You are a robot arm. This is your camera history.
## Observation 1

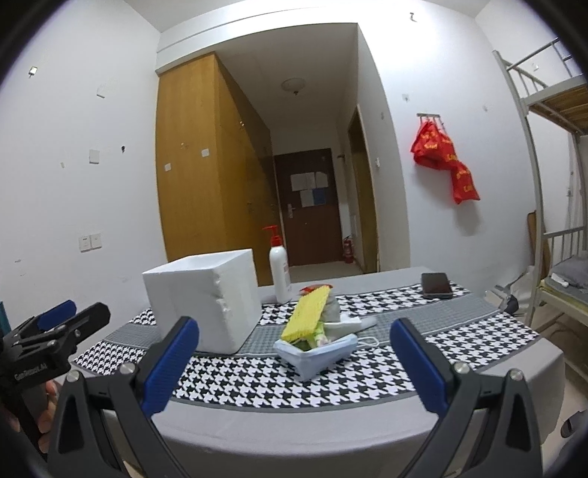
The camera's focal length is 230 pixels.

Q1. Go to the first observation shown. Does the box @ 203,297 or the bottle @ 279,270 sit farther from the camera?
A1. The bottle is further away.

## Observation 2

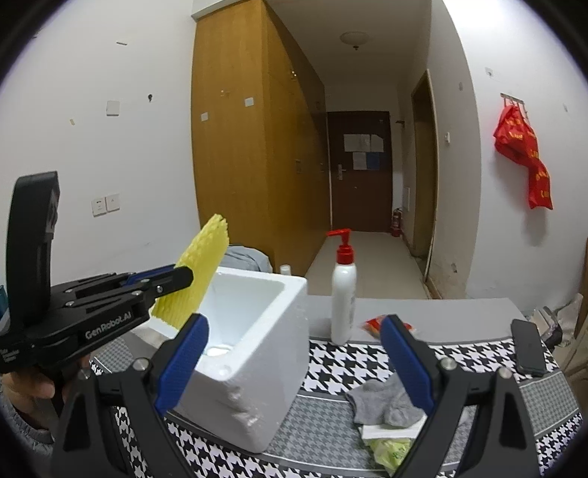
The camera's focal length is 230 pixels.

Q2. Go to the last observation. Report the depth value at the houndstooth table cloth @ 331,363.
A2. About 33 centimeters from the camera.

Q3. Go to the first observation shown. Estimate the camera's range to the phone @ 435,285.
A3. 49 centimeters, roughly.

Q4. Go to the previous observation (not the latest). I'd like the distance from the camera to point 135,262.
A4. Somewhere near 131 centimeters.

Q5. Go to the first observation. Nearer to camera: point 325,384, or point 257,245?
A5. Point 325,384, it seems.

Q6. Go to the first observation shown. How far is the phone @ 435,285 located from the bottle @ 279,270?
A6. Roughly 40 centimeters in a straight line.

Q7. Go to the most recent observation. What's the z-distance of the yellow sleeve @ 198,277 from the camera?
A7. Roughly 20 centimeters from the viewpoint.

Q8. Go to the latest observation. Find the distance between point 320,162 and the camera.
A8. I'd estimate 302 centimeters.

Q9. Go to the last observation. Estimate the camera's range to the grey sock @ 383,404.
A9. 21 centimeters from the camera.

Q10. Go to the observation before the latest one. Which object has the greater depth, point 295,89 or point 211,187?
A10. Looks like point 295,89.

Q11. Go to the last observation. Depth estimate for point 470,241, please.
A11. Roughly 107 centimeters.

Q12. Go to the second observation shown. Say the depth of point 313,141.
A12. Estimated at 255 centimeters.

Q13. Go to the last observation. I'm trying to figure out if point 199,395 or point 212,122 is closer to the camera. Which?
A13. Point 199,395 is nearer the lens.

